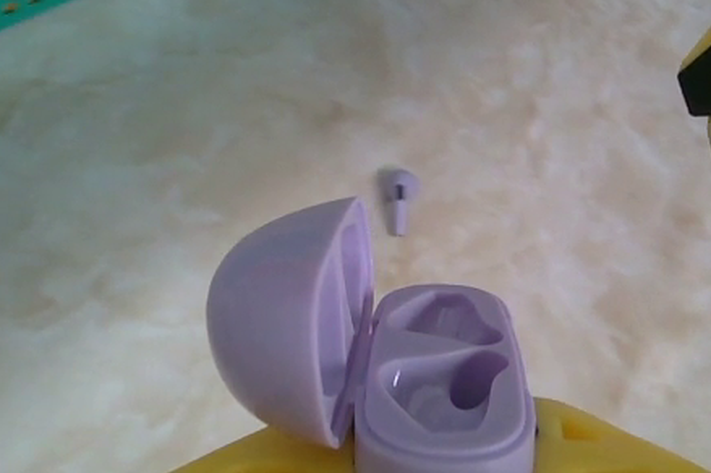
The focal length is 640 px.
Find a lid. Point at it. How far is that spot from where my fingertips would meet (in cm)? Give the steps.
Where the fingertips would meet: at (443, 438), depth ≈ 9.4 cm
Lid: at (292, 290), depth ≈ 7.2 cm
Forward = object depth − fingertip depth = 7.2 − 9.4 = -2.2 cm
Right of the fingertips ≈ -1.7 cm
Down from the fingertips ≈ -2.5 cm
Distance = √(forward² + right² + down²) = √((-2.2)² + (-1.7)² + (-2.5)²) = 3.7 cm
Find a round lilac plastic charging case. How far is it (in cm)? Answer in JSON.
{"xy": [425, 370], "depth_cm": 8.1}
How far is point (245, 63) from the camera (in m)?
0.311
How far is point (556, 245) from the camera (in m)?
0.334
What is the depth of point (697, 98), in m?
0.178
